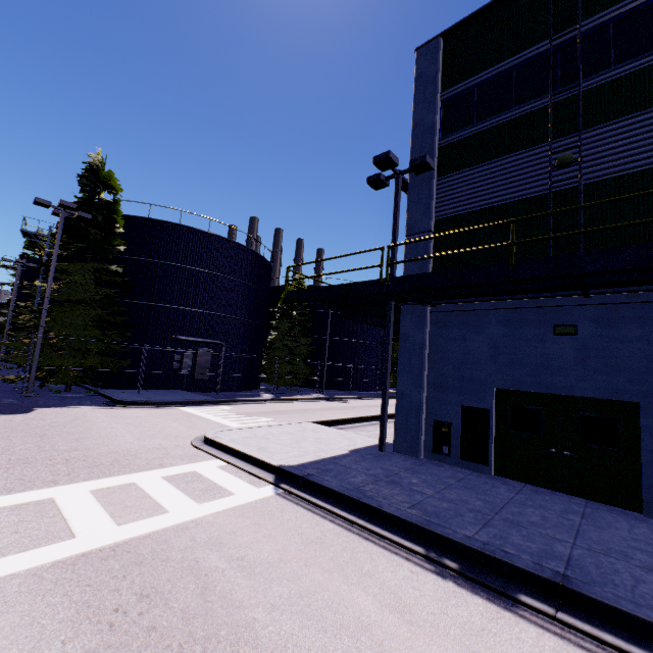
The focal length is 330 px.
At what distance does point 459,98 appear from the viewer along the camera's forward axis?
450 inches

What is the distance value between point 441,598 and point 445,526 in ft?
4.95

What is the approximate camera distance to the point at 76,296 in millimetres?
18328

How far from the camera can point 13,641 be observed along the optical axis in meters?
3.17

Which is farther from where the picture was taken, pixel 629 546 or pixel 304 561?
pixel 629 546

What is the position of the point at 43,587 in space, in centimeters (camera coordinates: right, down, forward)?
(-338, 312, 390)

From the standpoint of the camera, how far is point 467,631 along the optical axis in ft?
12.4

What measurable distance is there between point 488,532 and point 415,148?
11.9 metres

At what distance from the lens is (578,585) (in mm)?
4344

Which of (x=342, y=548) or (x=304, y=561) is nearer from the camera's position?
(x=304, y=561)

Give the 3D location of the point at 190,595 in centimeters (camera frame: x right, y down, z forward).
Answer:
(-166, 327, 397)

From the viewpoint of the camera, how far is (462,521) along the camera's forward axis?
6004 millimetres

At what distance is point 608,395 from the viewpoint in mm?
7641

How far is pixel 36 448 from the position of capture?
8.91 metres

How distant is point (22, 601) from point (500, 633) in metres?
5.45

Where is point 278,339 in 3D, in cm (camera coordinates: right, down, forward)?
(-479, 126, 3225)

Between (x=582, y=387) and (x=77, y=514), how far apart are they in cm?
1095

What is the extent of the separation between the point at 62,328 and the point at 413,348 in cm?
1860

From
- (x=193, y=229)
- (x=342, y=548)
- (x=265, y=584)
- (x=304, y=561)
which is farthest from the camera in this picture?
(x=193, y=229)

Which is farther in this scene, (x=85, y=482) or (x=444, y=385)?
(x=444, y=385)

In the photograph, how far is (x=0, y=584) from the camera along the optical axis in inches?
153

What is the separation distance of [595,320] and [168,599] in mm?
9999

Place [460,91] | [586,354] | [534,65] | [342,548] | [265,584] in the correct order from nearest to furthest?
[265,584] → [342,548] → [586,354] → [534,65] → [460,91]
